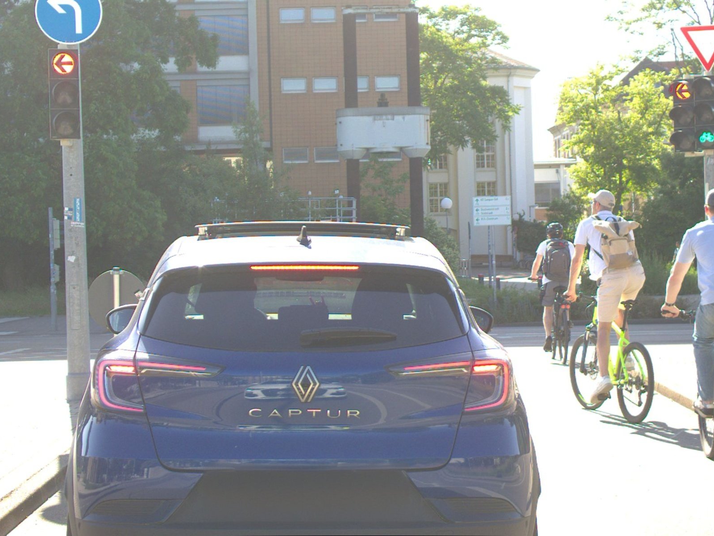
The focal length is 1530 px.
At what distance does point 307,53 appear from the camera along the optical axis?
79439 millimetres

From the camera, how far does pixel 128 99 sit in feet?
178

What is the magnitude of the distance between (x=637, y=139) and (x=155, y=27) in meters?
29.4

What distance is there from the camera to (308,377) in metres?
5.35

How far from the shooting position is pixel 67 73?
52.2 m

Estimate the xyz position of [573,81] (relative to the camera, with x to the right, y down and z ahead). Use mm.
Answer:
(11094, -9467, 78307)

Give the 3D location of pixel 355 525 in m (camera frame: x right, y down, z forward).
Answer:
(-0.01, 0.89, 5.34)

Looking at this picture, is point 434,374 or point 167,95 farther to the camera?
point 167,95

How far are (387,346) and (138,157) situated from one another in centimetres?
4851

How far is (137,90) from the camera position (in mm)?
54441

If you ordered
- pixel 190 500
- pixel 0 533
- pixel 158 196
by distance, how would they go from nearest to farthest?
pixel 190 500
pixel 0 533
pixel 158 196

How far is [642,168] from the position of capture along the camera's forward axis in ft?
250

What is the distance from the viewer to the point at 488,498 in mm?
5371

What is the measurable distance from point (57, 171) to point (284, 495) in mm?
47502

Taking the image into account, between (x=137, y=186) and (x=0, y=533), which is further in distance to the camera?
(x=137, y=186)

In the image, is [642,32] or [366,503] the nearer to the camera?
[366,503]

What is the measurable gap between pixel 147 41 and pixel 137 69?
1.35m

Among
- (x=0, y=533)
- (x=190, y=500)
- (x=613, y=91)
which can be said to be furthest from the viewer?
(x=613, y=91)

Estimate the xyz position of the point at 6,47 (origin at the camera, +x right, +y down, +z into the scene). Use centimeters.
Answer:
(-1144, -714, 4987)

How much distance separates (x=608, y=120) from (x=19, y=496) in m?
72.0

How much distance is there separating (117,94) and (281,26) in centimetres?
2668

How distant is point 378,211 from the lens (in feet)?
210

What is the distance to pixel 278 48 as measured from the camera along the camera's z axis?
261 feet
